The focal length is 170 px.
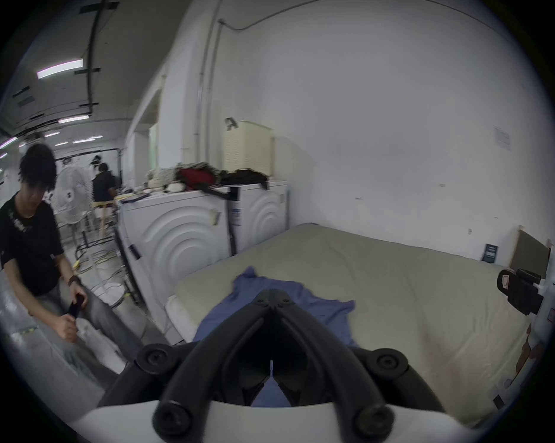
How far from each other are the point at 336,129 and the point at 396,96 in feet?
1.907

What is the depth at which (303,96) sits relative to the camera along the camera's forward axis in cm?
120.3

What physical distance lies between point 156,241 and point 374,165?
1.394m

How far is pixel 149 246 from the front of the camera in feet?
1.808

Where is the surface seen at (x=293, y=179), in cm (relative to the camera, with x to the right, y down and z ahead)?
(14.0, -37.9, 147.8)

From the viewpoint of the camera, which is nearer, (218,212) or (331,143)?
(218,212)

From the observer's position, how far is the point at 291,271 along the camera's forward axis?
697 mm

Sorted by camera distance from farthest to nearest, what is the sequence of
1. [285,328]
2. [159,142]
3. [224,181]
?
[159,142], [224,181], [285,328]

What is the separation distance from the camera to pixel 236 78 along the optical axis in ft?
5.017

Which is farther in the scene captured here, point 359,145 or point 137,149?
point 137,149

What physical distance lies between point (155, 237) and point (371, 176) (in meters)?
1.365

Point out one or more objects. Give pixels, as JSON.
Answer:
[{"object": "black t-shirt", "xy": [30, 238]}, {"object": "white standing fan", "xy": [73, 195]}]

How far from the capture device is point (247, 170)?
1.115 meters

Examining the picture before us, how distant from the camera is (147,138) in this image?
2886mm

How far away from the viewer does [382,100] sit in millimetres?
871

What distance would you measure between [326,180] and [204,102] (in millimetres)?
1496

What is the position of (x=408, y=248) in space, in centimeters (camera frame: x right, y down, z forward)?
(87.5, 18.0, 89.0)

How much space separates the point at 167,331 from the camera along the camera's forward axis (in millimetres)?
628
